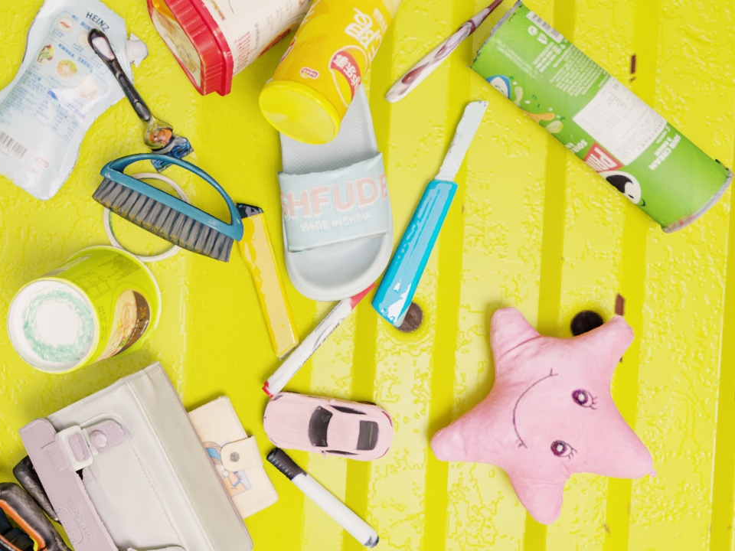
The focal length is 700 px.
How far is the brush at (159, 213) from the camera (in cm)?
64.0
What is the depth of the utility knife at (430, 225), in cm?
65.5
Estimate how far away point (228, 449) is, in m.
0.660
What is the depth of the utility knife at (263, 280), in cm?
67.0
